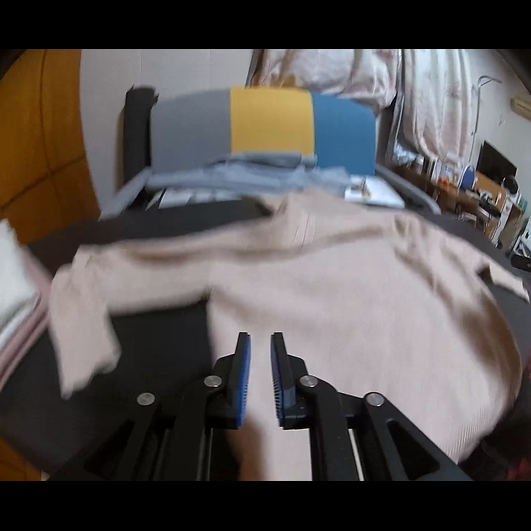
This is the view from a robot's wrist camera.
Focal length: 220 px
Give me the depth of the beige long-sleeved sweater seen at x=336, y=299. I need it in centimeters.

21.3 centimeters.

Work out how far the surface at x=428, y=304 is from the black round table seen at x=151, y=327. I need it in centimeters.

31.6 centimeters.

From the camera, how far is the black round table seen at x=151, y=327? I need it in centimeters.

18.9 centimeters.

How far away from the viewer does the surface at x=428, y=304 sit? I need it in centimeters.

20.9 centimeters.

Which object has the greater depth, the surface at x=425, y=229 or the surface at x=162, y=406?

The surface at x=425, y=229.

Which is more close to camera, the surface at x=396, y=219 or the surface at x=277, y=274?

The surface at x=277, y=274.

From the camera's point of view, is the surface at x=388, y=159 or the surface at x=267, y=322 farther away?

The surface at x=388, y=159.

